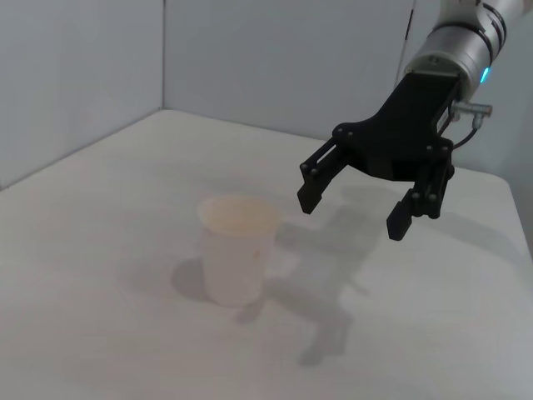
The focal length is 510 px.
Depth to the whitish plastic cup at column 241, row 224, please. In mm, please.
452mm.
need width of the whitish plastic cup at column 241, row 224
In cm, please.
I'd put it at 5.9cm.
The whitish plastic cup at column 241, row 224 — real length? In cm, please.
About 9.7cm.
